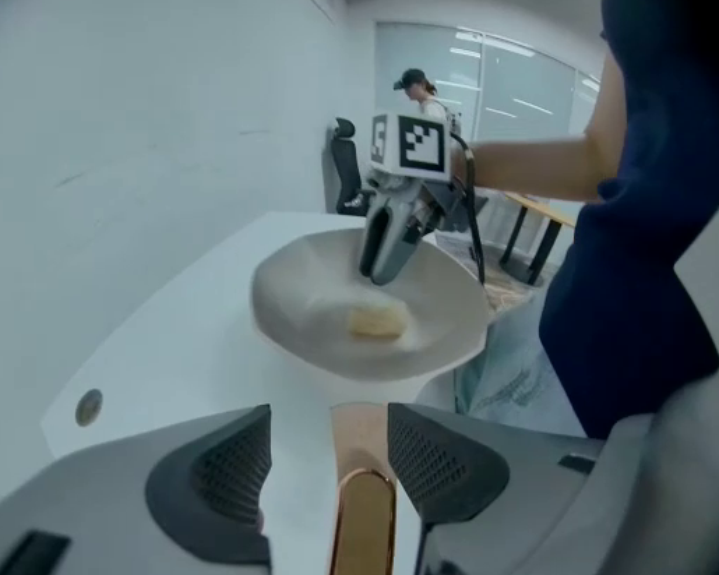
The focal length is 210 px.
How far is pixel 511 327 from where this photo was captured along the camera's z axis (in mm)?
230

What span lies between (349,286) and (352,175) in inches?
83.98

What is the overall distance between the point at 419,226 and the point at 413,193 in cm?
3.8

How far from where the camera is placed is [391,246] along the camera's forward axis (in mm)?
244

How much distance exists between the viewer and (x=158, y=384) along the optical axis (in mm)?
210

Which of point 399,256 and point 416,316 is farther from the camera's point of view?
point 416,316

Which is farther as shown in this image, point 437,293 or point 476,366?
point 437,293

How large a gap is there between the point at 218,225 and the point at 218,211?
2.52 inches

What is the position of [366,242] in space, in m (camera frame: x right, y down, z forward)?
(0.010, -0.063, 0.294)

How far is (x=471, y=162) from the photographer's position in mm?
202

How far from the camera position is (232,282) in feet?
1.385

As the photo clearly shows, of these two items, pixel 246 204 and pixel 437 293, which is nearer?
pixel 437 293

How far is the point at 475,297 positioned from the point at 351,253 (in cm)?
22.8

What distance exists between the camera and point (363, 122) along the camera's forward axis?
8.099 ft

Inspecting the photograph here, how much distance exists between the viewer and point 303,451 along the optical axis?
18.7cm

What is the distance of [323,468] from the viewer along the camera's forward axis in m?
0.175

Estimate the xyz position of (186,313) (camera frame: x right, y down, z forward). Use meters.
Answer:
(-0.340, 0.045, 0.332)

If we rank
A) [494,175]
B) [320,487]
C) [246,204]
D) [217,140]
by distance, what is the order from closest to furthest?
[320,487], [494,175], [217,140], [246,204]

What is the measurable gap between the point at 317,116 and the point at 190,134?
1.357 m

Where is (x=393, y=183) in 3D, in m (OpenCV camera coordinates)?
(0.040, -0.120, 0.235)

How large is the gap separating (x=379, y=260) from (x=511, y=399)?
208mm

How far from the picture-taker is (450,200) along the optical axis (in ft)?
0.715

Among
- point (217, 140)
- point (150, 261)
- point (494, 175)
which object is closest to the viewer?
point (494, 175)
